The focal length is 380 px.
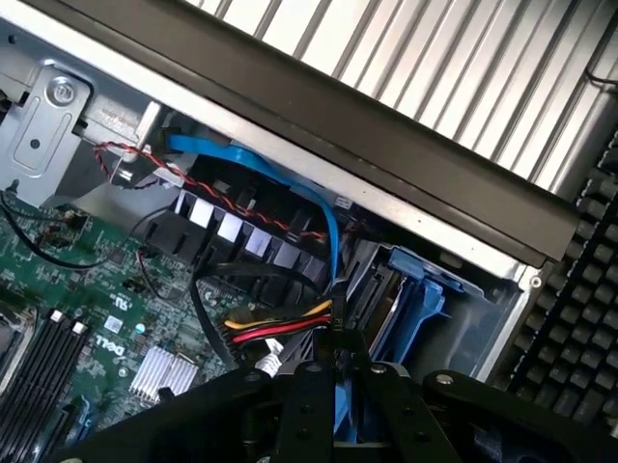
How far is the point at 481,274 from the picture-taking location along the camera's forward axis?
0.618ft

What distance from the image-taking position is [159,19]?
0.562 feet

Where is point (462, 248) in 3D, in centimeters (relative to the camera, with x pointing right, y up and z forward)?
(7.1, -0.6, 17.5)

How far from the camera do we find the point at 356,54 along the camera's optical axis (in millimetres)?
348

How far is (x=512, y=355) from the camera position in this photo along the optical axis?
1.070 feet

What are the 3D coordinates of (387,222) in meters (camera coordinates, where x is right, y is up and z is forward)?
(0.040, 0.007, 0.193)

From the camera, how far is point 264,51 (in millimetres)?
175

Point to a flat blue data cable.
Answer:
(239, 154)

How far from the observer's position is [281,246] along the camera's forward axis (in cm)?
24.6

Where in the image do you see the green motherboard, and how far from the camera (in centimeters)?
(86, 290), 32.8 centimeters

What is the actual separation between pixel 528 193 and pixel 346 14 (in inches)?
10.26

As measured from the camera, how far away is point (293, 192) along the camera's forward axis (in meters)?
0.242

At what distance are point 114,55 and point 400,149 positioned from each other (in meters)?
0.137

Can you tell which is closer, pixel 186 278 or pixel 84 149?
pixel 84 149

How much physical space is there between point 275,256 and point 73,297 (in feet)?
0.666

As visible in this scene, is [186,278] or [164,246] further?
[186,278]

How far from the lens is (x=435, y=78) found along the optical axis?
0.350 m

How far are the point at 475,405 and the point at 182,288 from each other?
0.279 metres
